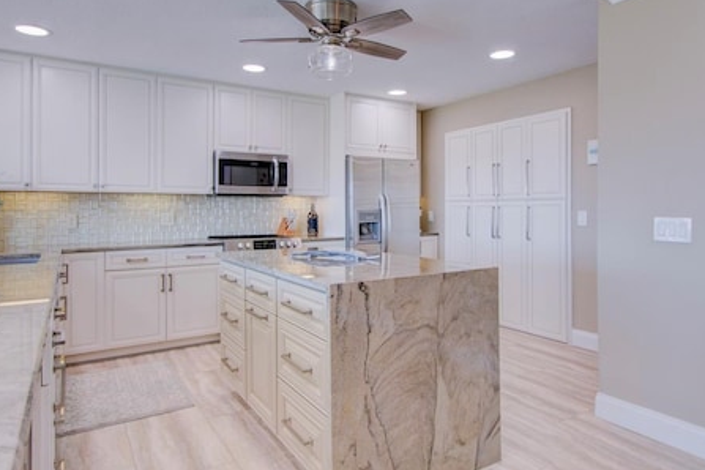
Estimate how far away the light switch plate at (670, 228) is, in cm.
229.9
